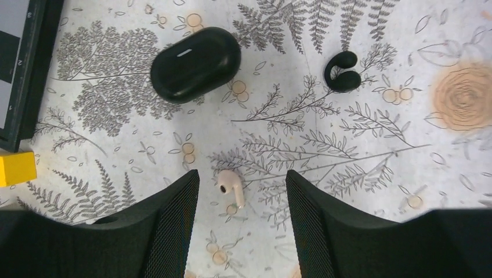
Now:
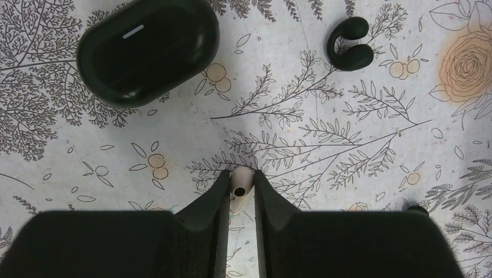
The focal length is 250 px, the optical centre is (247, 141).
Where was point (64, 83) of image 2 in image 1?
[141, 86]
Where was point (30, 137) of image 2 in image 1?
[114, 120]
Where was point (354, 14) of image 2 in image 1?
[348, 50]
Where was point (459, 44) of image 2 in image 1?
[451, 78]
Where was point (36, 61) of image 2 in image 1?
[129, 72]
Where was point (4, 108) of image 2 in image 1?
[106, 99]
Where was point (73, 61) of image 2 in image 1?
[149, 73]
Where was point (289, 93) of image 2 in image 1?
[293, 107]
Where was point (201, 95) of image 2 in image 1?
[226, 102]
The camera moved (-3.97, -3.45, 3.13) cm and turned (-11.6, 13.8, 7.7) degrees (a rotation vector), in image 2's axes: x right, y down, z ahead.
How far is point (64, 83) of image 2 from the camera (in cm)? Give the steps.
In image 1: (141, 86)
Lens distortion: small
With the camera's turn undone = (141, 86) rotated by (11.6, -13.8, -7.7) degrees = (37, 39)
Shift in y = 39 - 83 = -44 px
Pixels from centre = 39 - 141 = -102 px
Depth = (focal length × move down - pixels from centre × move ahead) / shift = (250 × (-3.45) - (-102) × 3.13) / (-44) = (-862.5 - (-319.26)) / (-44) = -543.24 / (-44) = 12.3 cm
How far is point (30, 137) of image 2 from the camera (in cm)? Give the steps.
In image 1: (114, 120)
Lens distortion: small
With the camera's turn undone = (114, 120) rotated by (11.6, -13.8, -7.7) degrees = (10, 85)
Shift in y = 85 - 137 = -52 px
Pixels from centre = 85 - 141 = -56 px
Depth = (focal length × move down - pixels from centre × move ahead) / shift = (250 × (-3.45) - (-56) × 3.13) / (-52) = (-862.5 - (-175.28)) / (-52) = -687.22 / (-52) = 13.2 cm
